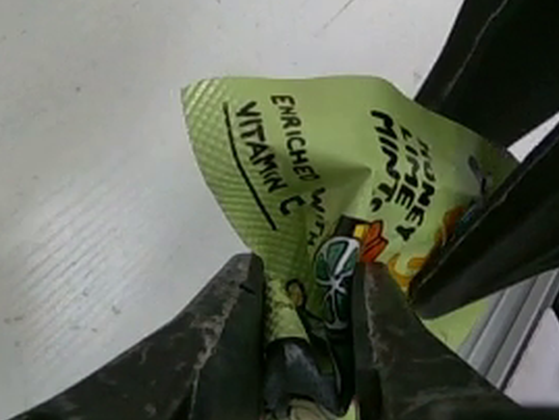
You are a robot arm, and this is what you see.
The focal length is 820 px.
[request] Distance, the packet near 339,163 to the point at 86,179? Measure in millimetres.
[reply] Around 149 mm.
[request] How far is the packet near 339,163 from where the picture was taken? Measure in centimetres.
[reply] Somewhere near 13.3 cm.
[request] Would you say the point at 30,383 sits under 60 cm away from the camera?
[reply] Yes.
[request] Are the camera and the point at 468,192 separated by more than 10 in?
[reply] No.
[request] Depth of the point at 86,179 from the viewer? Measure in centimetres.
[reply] Around 26.4 cm.
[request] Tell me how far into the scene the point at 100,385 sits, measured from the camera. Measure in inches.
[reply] The depth is 3.5 in.
